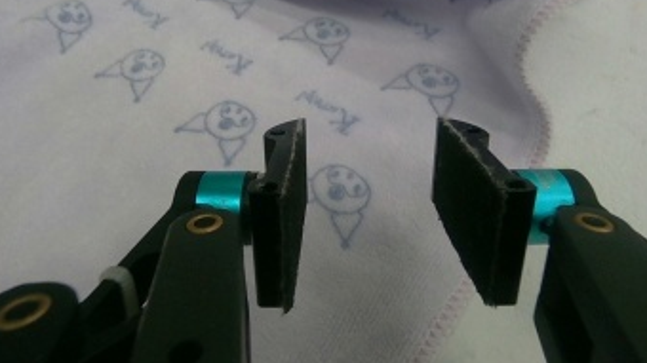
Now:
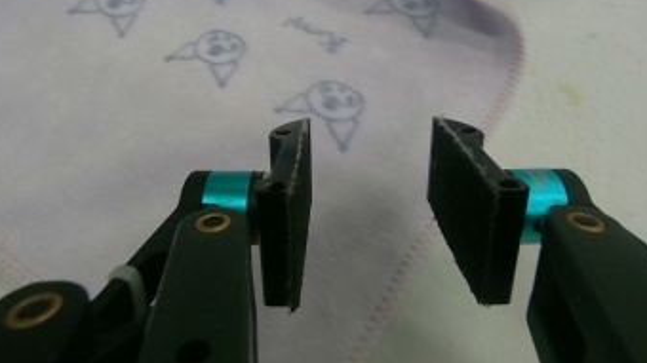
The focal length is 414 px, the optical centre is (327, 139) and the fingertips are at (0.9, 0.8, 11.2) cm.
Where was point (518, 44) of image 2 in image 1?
[546, 128]
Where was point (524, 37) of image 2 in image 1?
[551, 121]
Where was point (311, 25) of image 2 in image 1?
[324, 100]
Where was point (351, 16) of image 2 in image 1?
[366, 91]
